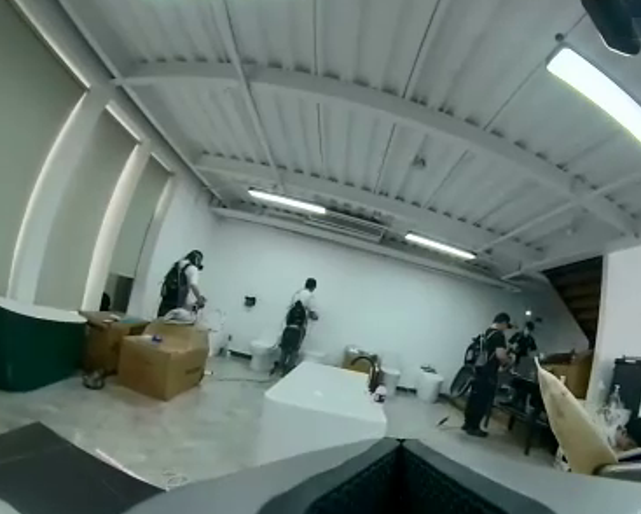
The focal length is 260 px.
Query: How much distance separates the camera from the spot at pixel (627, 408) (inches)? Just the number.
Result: 47
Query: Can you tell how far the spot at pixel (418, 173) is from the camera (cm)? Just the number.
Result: 303
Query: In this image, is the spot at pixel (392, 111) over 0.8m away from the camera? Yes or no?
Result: Yes
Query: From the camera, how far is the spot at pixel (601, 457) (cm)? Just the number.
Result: 9
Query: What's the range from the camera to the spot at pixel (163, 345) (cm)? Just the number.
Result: 257
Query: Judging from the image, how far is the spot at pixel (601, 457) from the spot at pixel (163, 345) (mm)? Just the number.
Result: 3172
